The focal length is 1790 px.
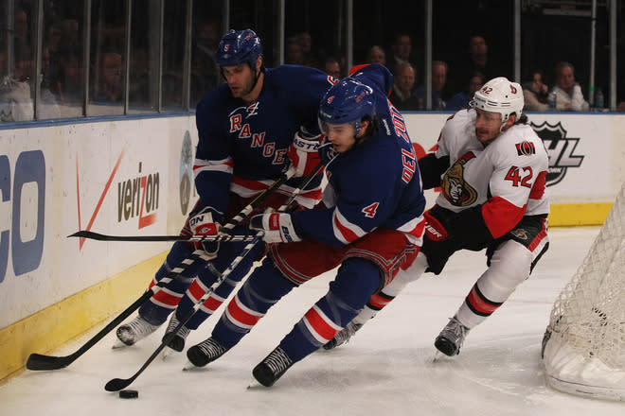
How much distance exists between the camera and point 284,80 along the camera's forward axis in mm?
5797

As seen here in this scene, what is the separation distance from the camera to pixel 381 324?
7.07 metres

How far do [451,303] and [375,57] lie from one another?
485 cm

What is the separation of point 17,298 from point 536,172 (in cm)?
174

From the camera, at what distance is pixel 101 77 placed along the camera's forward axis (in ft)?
25.0

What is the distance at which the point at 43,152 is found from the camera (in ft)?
18.9

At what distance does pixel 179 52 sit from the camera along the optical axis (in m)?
10.2

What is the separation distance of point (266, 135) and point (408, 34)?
7.18 metres

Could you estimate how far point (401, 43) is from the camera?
12828 mm

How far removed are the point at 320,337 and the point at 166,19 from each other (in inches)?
187

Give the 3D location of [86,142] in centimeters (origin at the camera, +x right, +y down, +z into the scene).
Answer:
(-83, -24, 656)

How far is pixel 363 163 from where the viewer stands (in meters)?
4.96

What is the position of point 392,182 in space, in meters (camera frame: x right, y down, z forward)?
(0.22, -0.07, 4.99)

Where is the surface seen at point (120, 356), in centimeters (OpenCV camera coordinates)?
(-64, 49, 593)

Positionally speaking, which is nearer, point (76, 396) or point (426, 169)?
point (76, 396)

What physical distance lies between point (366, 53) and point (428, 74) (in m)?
0.59

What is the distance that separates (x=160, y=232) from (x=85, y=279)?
204cm

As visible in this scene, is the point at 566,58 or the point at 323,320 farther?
the point at 566,58

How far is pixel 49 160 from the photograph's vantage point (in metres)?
5.87

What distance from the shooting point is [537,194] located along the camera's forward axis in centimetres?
611

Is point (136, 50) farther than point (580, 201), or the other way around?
point (580, 201)

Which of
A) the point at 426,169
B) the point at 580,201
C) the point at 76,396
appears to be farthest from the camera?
the point at 580,201

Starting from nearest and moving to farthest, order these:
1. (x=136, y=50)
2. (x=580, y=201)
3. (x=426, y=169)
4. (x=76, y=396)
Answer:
(x=76, y=396) → (x=426, y=169) → (x=136, y=50) → (x=580, y=201)
